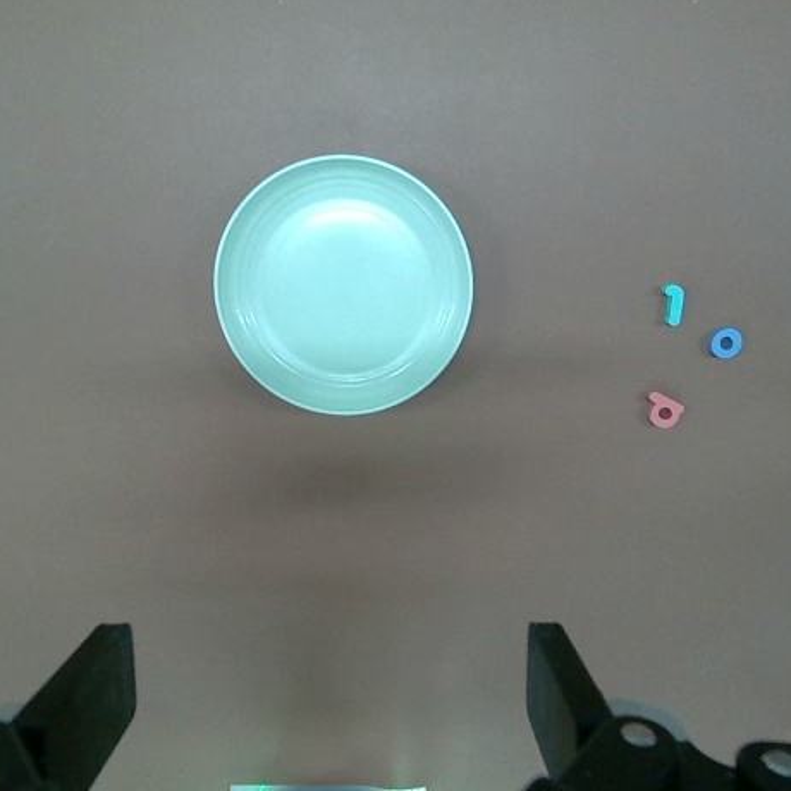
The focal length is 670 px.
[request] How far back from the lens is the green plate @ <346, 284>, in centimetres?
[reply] 52.8 cm
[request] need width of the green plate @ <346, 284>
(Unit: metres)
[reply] 0.197 m
